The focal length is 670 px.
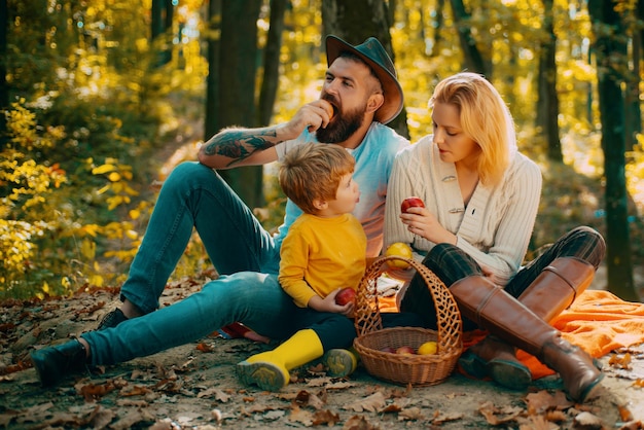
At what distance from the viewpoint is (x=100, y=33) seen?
14.0 meters

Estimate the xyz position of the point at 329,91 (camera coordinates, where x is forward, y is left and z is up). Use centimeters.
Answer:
(425, -5, 79)

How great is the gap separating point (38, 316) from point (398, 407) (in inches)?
119

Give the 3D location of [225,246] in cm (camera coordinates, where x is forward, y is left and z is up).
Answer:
(414, 60, -19)

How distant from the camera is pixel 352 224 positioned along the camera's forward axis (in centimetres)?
378

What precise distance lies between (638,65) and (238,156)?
13681 mm

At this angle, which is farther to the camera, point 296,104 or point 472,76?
point 296,104

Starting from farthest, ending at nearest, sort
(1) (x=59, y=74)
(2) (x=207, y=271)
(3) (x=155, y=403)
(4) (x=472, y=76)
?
(1) (x=59, y=74) → (2) (x=207, y=271) → (4) (x=472, y=76) → (3) (x=155, y=403)

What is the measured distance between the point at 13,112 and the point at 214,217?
3.48m

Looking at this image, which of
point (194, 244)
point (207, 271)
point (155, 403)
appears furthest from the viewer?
point (194, 244)

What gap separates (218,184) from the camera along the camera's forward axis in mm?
4000

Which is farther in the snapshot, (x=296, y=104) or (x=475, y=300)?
(x=296, y=104)

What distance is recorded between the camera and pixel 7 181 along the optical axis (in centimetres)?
661

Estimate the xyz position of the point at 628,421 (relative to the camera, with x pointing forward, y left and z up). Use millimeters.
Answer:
(2852, -1305, -879)

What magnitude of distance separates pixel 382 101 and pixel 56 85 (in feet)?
28.0

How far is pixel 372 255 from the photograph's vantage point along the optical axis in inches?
172

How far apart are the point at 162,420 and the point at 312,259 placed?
1.16m

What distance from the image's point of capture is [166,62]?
19.7 meters

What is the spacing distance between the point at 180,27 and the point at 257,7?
21205 millimetres

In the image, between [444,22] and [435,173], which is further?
[444,22]

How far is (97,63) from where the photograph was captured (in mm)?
13414

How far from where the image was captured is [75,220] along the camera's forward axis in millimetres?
9406

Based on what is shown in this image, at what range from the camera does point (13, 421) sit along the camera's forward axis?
2855 mm
